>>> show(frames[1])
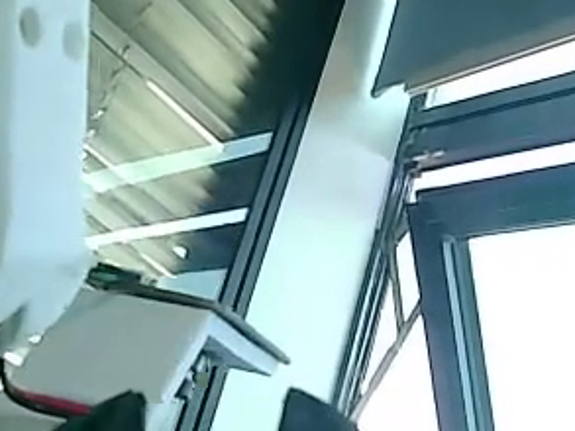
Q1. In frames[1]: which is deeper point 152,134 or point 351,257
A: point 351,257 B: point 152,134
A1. A

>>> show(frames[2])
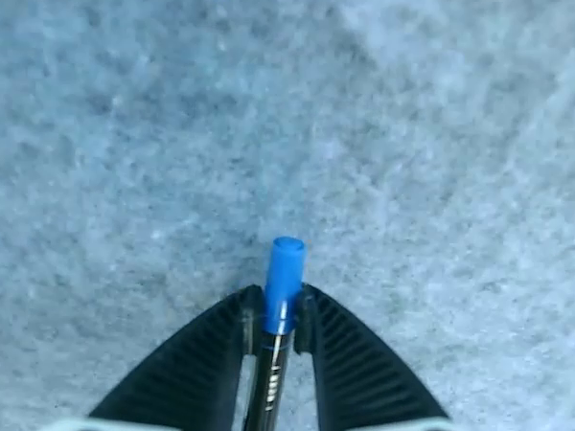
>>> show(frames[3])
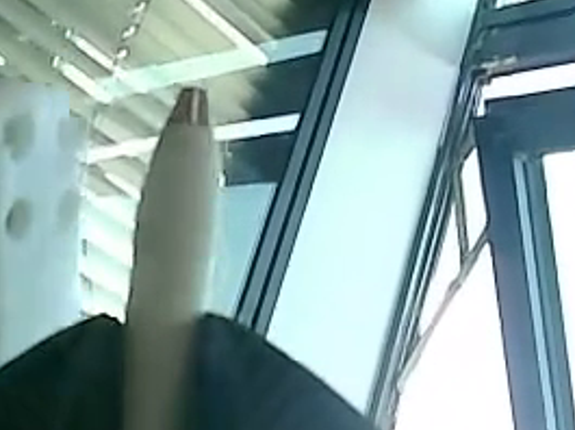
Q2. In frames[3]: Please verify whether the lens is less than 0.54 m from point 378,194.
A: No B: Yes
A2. A

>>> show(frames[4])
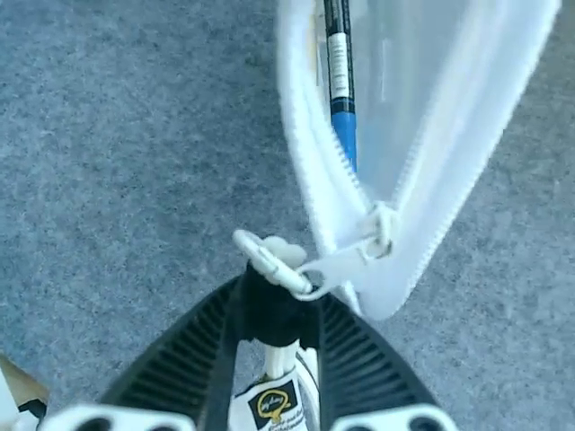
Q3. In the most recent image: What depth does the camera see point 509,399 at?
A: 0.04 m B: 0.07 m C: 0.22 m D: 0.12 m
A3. C

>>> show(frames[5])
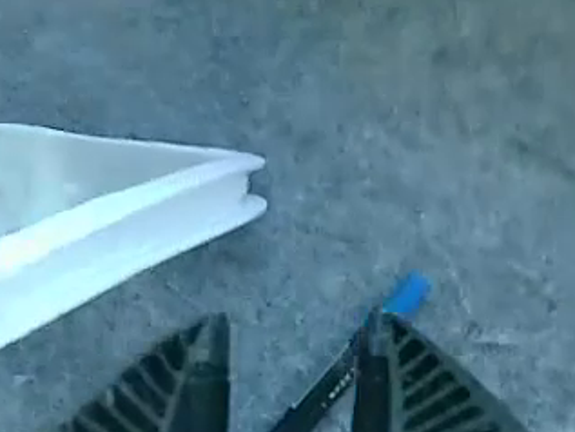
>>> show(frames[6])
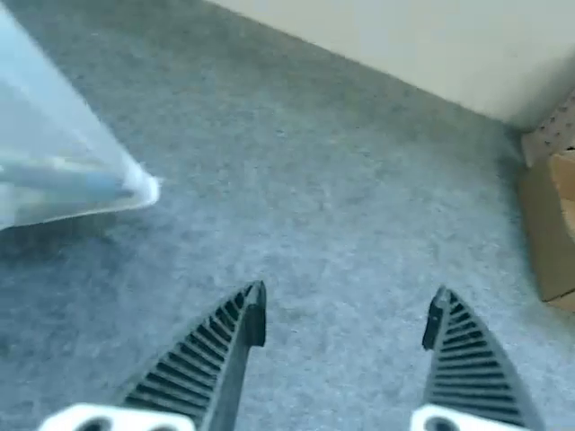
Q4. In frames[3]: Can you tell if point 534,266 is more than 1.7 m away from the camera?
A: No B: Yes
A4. A

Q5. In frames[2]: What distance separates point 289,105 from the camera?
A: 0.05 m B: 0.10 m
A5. B

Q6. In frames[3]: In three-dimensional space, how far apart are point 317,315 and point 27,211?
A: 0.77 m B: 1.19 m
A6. A

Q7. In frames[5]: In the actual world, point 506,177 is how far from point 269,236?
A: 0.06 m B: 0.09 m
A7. B

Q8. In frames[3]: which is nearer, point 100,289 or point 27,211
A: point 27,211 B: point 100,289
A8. A

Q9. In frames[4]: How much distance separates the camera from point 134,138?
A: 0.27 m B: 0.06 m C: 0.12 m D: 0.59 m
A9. A

